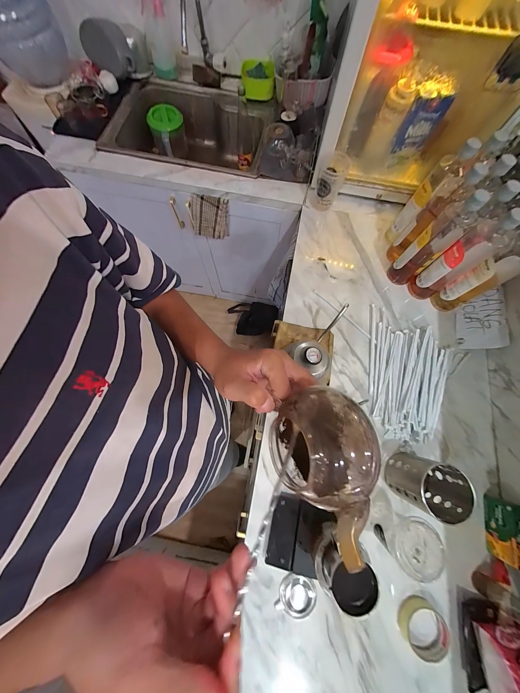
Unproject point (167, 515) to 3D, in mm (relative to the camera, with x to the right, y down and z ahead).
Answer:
(-113, 207, 279)

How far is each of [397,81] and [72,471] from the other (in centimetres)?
91.1

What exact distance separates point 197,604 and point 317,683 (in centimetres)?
51.8

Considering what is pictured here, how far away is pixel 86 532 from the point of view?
18.6cm

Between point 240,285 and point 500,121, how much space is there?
1.055 m

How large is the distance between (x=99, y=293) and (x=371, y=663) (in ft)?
2.577

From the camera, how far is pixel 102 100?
79.9 cm

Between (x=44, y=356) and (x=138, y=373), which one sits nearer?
(x=44, y=356)

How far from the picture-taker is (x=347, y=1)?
680mm

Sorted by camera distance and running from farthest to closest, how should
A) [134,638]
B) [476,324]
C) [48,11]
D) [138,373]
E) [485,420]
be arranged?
[48,11] > [476,324] > [485,420] > [138,373] > [134,638]

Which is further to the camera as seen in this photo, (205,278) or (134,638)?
(205,278)

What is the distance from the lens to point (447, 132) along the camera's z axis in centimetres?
60.1

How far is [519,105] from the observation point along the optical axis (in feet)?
1.607

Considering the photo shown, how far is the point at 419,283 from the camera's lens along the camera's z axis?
62.8 centimetres

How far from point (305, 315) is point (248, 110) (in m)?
0.866

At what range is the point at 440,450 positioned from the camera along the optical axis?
563 millimetres

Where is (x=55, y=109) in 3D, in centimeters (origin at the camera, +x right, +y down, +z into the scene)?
(-69.5, -80.5, 77.5)

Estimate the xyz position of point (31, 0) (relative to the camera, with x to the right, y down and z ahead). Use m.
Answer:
(-0.716, -1.084, 0.714)

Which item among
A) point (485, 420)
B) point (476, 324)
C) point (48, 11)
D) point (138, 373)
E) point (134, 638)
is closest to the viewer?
point (134, 638)

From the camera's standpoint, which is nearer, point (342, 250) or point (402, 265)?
point (402, 265)

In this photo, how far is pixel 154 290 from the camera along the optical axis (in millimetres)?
331

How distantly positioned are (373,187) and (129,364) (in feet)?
2.885

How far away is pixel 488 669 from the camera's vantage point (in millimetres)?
406
